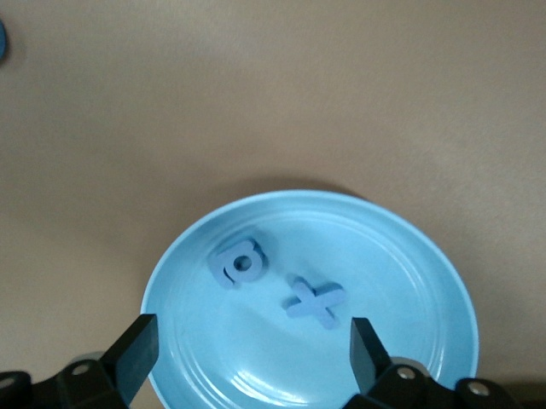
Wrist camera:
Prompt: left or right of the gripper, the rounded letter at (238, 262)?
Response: Left!

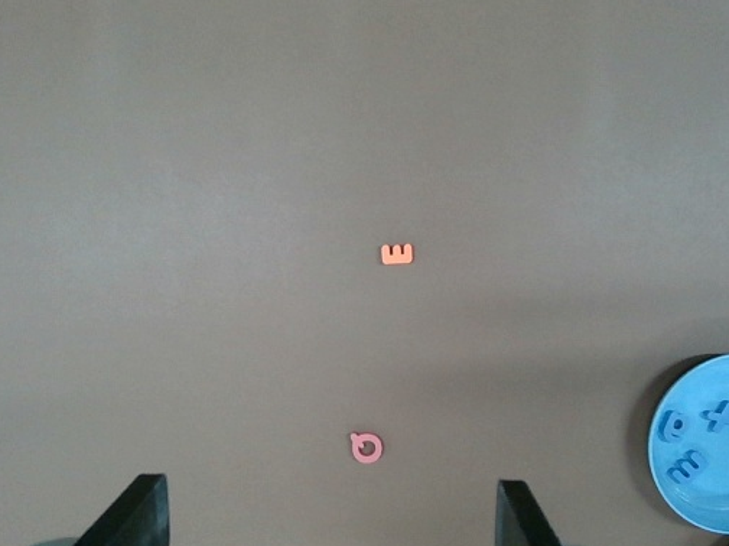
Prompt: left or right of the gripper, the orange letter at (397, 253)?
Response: Right!

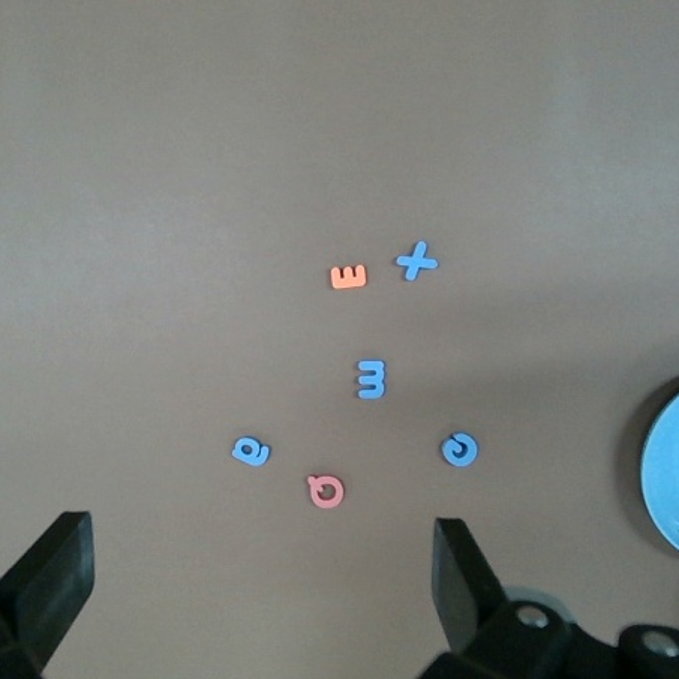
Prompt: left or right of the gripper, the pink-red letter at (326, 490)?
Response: Right!

